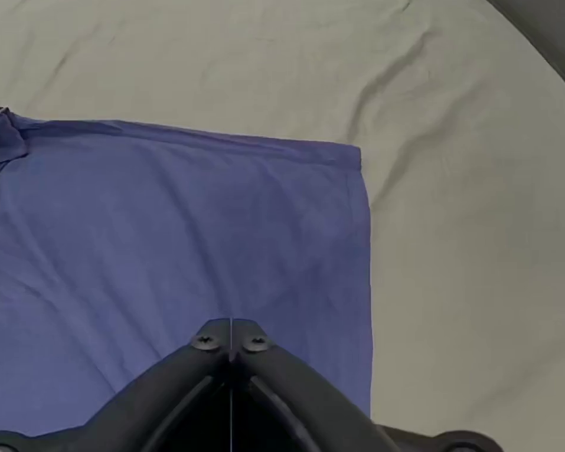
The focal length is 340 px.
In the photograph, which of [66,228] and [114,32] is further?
[114,32]

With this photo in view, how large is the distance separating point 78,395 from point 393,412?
0.746ft

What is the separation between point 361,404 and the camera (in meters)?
0.223

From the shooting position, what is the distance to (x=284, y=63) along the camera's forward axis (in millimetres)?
421

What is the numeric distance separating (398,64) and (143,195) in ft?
1.379

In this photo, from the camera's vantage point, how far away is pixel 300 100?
38.2 cm

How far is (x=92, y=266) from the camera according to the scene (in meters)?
0.238

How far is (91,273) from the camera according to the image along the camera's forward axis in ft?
0.772

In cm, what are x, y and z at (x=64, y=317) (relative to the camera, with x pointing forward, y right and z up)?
(21.4, -16.2, -7.6)

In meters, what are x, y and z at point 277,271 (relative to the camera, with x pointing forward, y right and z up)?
(0.261, -0.003, -0.036)

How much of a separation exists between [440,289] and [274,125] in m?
0.236

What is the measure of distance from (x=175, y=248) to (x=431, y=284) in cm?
22.2

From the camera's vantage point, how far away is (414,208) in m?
0.321

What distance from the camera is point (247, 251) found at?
26.6 cm

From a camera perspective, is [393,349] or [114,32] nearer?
[393,349]

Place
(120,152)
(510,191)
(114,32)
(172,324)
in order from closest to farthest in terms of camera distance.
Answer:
(172,324), (120,152), (510,191), (114,32)

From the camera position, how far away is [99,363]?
0.672 feet

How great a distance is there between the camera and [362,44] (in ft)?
1.577

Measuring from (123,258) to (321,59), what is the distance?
374mm

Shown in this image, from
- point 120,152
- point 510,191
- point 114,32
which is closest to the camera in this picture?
point 120,152

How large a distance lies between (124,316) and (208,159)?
0.538ft

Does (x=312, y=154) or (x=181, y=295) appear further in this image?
(x=312, y=154)

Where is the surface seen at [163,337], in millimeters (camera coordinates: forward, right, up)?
(223, -82, -82)
